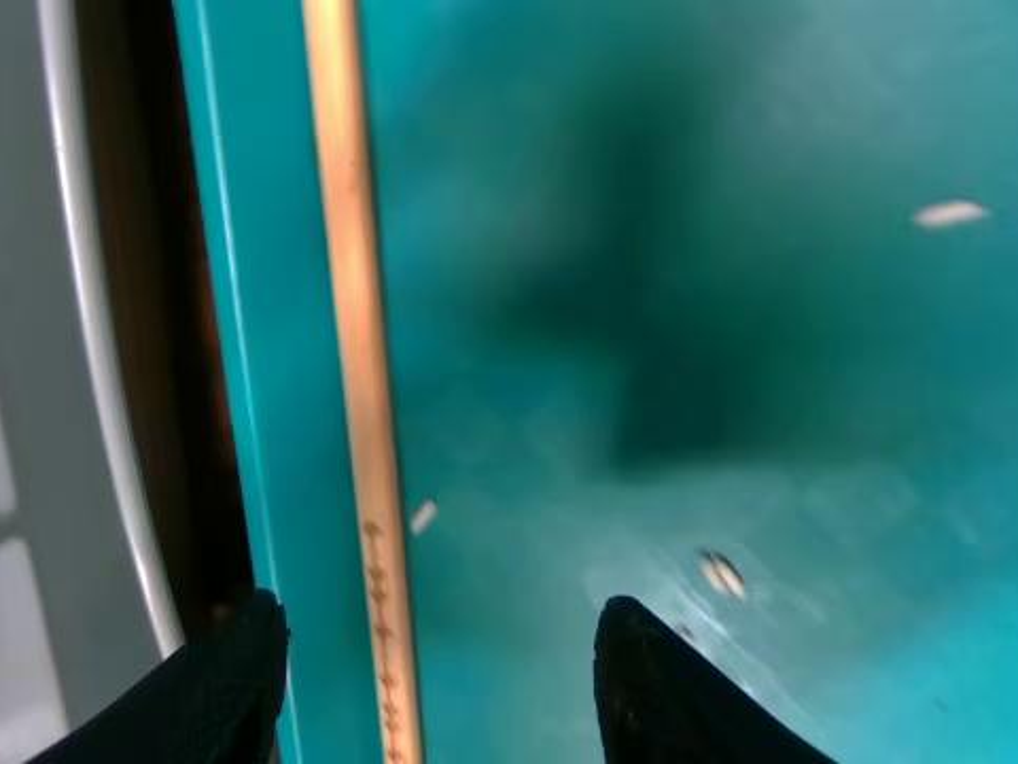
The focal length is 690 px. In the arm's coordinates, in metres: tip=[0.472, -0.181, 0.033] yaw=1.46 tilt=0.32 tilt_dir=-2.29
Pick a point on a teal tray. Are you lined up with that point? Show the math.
Teal tray: pixel (779, 383)
Spot straight below the gripper: (482, 522)
Error right in the image ≈ 0.046 m
Error up in the image ≈ 0.030 m
Image right, in the arm's axes = (cos(yaw), sin(yaw)) = (cos(1.46), sin(1.46)) = (0.111, 0.994)
Image up, in the arm's axes = (-sin(yaw), cos(yaw)) = (-0.994, 0.111)
Move = error right × image right + error up × image up = 0.046 × (0.111, 0.994) + 0.030 × (-0.994, 0.111) = (-0.025, 0.049) m
Goal = tip + move = (0.472, -0.181) + (-0.025, 0.049) = (0.447, -0.132) m
Distance to move = √((-0.025)² + 0.049²) = 0.055 m
Lined up (within 0.02 m)? 0.055 ≥ 0.02, so no
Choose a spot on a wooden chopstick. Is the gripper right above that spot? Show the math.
Wooden chopstick: pixel (355, 383)
Spot straight below the gripper: (482, 522)
Error right in the image ≈ -0.023 m
Error up in the image ≈ 0.025 m
Image right, in the arm's axes = (cos(yaw), sin(yaw)) = (cos(1.46), sin(1.46)) = (0.111, 0.994)
Image up, in the arm's axes = (-sin(yaw), cos(yaw)) = (-0.994, 0.111)
Move = error right × image right + error up × image up = -0.023 × (0.111, 0.994) + 0.025 × (-0.994, 0.111) = (-0.027, -0.020) m
Goal = tip + move = (0.472, -0.181) + (-0.027, -0.020) = (0.445, -0.201) m
Distance to move = √((-0.027)² + (-0.020)²) = 0.034 m
Lined up (within 0.02 m)? 0.034 ≥ 0.02, so no
